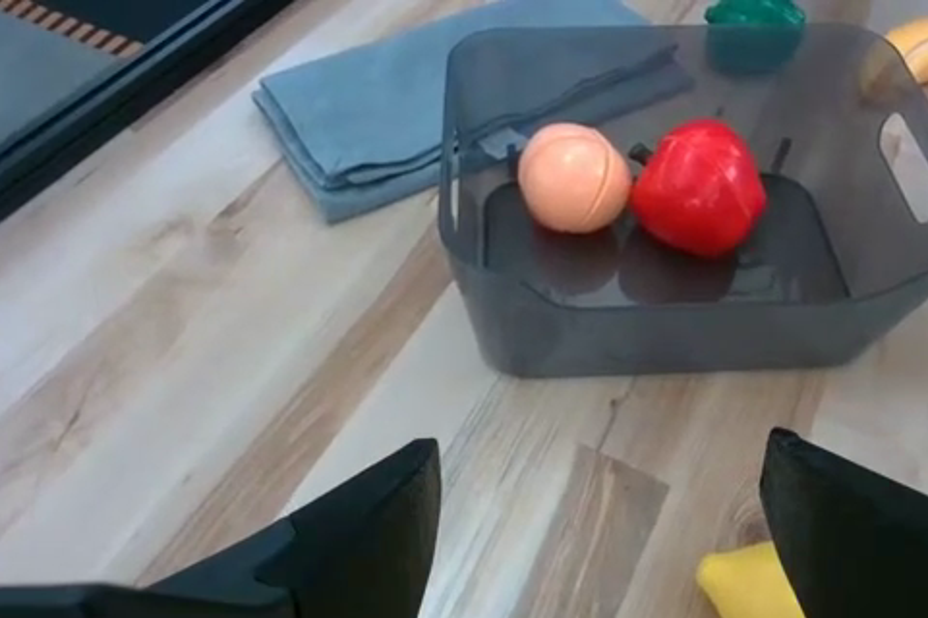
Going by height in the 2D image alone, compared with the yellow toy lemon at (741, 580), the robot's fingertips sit higher.
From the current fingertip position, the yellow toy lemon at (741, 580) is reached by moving 2.2 inches to the right, 3.3 inches down and 2.7 inches forward.
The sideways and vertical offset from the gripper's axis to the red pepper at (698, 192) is 2.3 inches to the right and 1.1 inches up.
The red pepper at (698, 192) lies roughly 7.6 inches from the fingertips.
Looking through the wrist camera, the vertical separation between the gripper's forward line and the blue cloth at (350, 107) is 2.6 inches up.
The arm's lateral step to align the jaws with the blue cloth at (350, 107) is 4.6 inches to the left.
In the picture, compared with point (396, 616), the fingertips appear higher.
